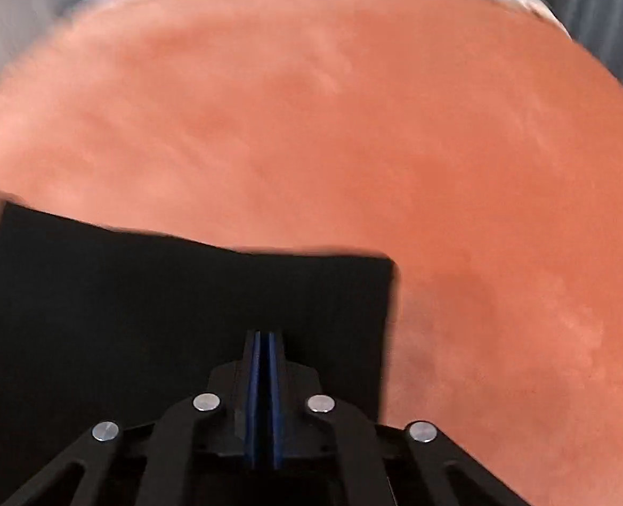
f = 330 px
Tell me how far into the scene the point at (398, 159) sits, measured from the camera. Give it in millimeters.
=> Depth: 247 millimeters.
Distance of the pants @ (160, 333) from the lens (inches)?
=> About 5.4 inches from the camera.
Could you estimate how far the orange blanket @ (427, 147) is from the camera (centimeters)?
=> Depth: 25.8 centimeters.
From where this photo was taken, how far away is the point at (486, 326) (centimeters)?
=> Maybe 17.9 centimeters.
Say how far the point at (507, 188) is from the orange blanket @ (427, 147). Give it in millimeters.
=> Just about 78 millimeters.
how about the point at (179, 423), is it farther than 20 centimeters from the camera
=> no
